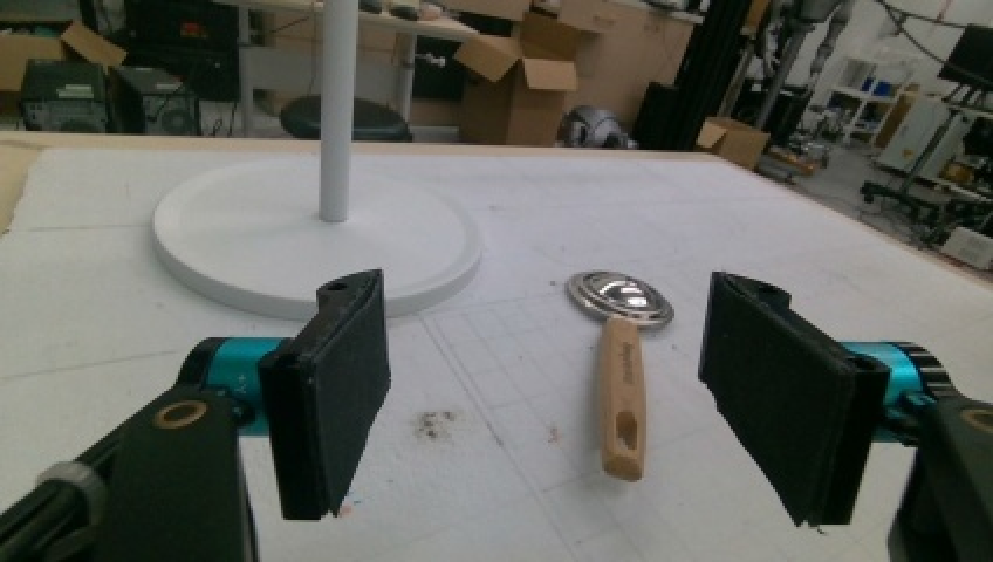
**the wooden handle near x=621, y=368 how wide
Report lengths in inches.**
The real width of the wooden handle near x=621, y=368 is roughly 0.8 inches.

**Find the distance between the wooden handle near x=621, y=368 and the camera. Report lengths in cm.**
The estimated depth of the wooden handle near x=621, y=368 from the camera is 25.9 centimeters.

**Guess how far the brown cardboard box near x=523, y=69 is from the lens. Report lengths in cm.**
The distance between the lens and the brown cardboard box near x=523, y=69 is 221.9 centimeters.

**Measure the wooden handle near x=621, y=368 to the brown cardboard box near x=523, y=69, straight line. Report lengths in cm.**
The estimated distance from the brown cardboard box near x=523, y=69 to the wooden handle near x=621, y=368 is 218.8 centimeters.

